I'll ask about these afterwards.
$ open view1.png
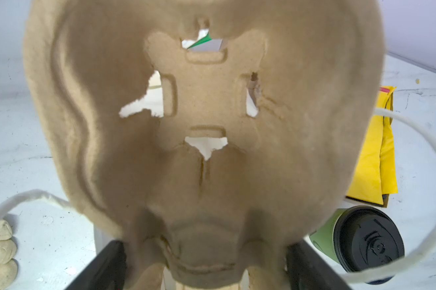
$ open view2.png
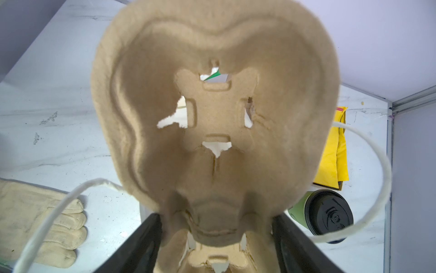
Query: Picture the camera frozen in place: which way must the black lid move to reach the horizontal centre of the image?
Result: left
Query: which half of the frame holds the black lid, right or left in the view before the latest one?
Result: right
